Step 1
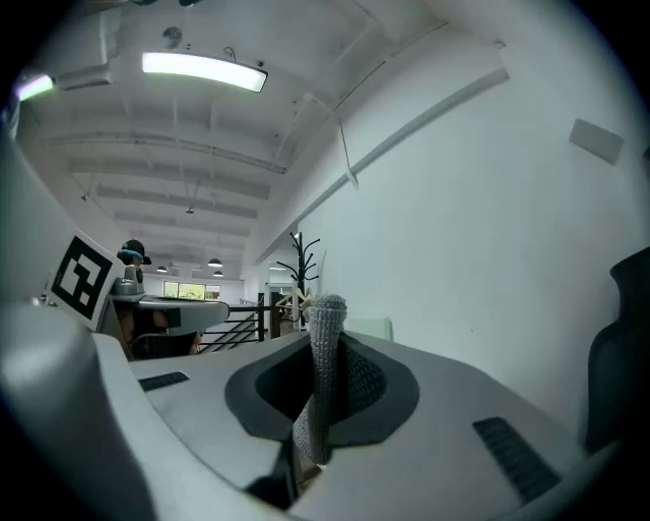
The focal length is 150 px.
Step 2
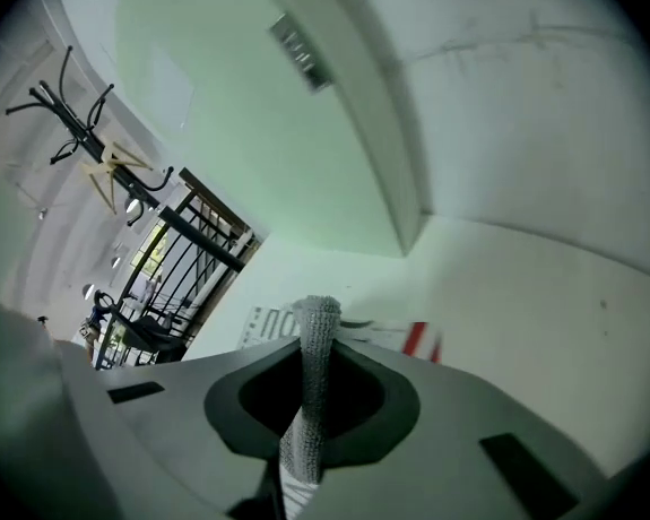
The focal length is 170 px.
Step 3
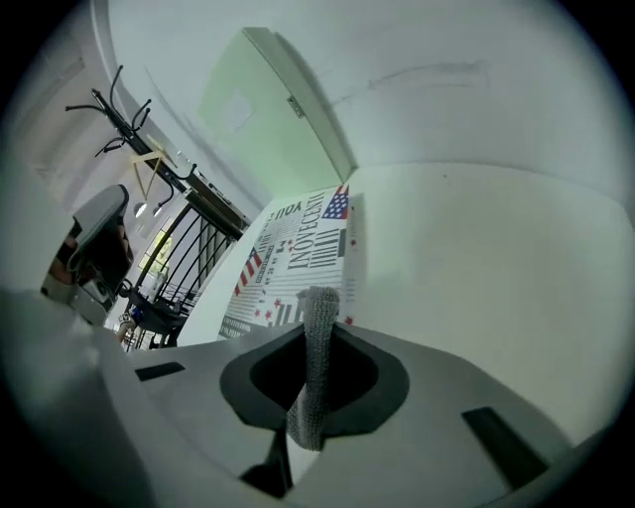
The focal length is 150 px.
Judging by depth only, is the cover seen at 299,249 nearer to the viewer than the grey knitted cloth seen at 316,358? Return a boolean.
false

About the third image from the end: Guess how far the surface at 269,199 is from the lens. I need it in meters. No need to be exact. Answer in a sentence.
The range from the camera to the surface at 269,199 is 3.4 m.

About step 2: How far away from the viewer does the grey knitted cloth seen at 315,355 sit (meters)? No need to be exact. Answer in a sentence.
The grey knitted cloth seen at 315,355 appears at a camera distance of 0.1 m.

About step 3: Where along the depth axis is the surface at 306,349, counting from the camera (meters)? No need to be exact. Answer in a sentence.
In camera coordinates, the surface at 306,349 has a depth of 0.1 m.

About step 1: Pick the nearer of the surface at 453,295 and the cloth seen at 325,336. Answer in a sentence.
Between the surface at 453,295 and the cloth seen at 325,336, the one more in the foreground is the cloth seen at 325,336.

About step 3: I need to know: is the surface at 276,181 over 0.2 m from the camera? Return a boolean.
true

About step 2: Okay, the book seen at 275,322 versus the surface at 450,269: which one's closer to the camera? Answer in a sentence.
Comparing how far the book seen at 275,322 and the surface at 450,269 are from the camera, the nearer is the surface at 450,269.

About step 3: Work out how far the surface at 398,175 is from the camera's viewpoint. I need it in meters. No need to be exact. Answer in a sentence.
The distance between the camera and the surface at 398,175 comes out to 0.2 m.

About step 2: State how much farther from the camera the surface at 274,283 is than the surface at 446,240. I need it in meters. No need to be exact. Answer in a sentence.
Along the optical axis, the surface at 274,283 is offset behind the surface at 446,240 by 0.1 m.

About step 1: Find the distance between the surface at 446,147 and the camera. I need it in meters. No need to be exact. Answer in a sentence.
The distance between the camera and the surface at 446,147 comes out to 0.6 m.

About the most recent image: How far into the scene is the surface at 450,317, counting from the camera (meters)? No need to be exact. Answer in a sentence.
The surface at 450,317 lies at roughly 0.1 m from the camera.

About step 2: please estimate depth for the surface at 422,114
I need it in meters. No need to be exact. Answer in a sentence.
Seen from the camera, the surface at 422,114 lies at a depth of 0.1 m.

